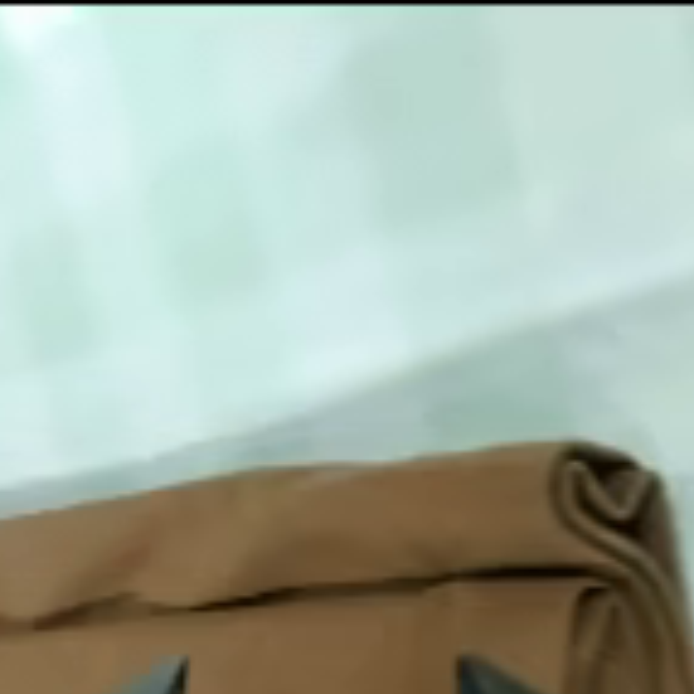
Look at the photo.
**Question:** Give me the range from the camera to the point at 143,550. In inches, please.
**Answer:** 12.1in from the camera.

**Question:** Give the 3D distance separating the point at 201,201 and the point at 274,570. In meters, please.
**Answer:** Straight line: 0.099m.

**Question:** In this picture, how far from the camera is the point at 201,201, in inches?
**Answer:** 11.8in or so.

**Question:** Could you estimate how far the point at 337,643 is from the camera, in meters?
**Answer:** The depth is 0.262m.

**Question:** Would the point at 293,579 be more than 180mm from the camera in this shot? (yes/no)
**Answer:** yes

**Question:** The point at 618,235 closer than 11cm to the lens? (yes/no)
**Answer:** no

